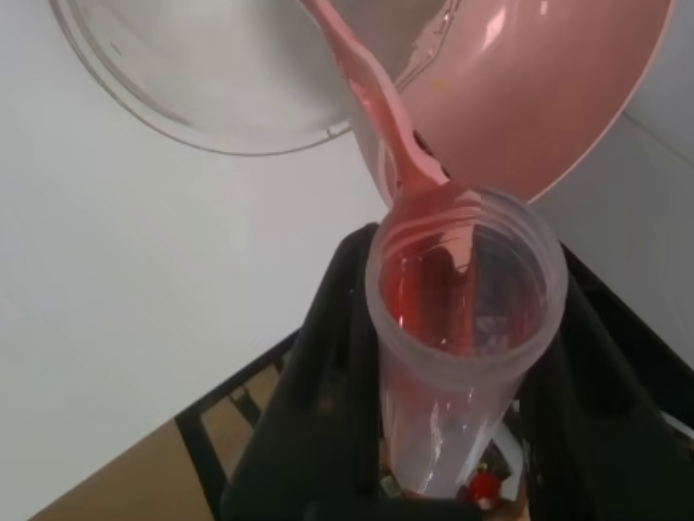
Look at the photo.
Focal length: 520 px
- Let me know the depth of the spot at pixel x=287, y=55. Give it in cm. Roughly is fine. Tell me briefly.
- 22 centimeters, roughly.
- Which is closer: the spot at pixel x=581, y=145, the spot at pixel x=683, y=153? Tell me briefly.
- The spot at pixel x=581, y=145 is the nearer one.
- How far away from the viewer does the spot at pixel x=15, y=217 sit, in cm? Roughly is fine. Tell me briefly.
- It's roughly 22 centimeters from the lens.
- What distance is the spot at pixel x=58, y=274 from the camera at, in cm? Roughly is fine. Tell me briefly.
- It's 25 centimeters away.
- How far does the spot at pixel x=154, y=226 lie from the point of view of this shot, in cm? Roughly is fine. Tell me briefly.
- 26 centimeters, roughly.
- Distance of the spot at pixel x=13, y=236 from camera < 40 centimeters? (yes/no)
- Yes
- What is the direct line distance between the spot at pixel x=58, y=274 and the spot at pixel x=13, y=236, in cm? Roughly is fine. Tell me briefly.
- It comes to 3 centimeters.
